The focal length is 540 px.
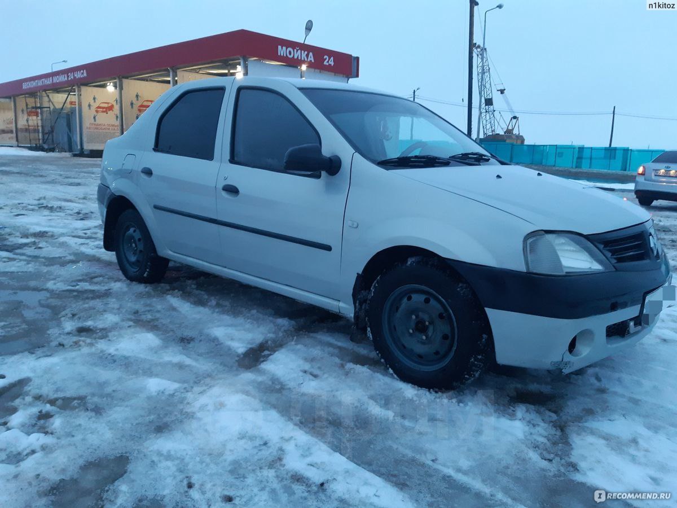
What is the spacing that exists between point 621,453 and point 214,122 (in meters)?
3.29

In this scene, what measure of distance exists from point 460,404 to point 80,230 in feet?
21.0

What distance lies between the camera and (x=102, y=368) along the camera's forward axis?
317 cm

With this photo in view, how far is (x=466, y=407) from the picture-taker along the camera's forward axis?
2820 millimetres

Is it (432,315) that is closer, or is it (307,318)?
(432,315)

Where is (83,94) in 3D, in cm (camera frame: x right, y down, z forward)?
(-1528, -956, 3266)

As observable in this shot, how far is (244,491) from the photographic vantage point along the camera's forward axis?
6.97 ft

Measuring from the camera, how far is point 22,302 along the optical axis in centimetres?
436

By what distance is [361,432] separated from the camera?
2568 mm

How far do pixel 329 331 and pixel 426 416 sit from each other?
1.30 m

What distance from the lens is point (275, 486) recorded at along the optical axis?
7.09ft

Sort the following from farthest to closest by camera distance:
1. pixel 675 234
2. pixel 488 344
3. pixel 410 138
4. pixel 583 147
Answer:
1. pixel 583 147
2. pixel 675 234
3. pixel 410 138
4. pixel 488 344

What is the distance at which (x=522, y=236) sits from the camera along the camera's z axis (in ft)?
8.43

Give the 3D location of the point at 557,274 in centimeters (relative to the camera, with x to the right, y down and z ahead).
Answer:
(102, 10, 255)

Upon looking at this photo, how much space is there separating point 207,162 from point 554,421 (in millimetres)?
2846

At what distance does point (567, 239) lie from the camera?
2604mm

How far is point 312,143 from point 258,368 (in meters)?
1.38

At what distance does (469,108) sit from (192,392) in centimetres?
2410

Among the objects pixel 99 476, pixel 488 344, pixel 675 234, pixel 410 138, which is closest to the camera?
pixel 99 476

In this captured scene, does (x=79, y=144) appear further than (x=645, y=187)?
Yes

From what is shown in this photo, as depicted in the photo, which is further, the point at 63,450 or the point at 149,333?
the point at 149,333

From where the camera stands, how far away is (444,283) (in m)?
2.76

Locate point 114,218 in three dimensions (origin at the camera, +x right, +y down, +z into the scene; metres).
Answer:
(-2.08, -0.33, 5.06)
